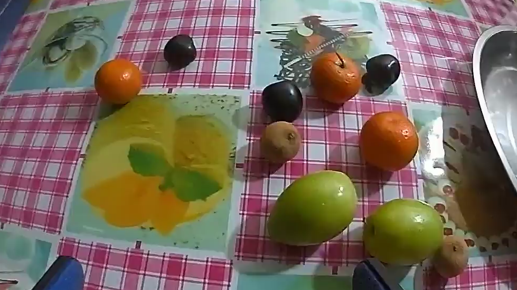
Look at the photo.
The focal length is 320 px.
Quick one: is the small brown fruit at column 281, row 137 under 1.1 cm wide?
Answer: No.
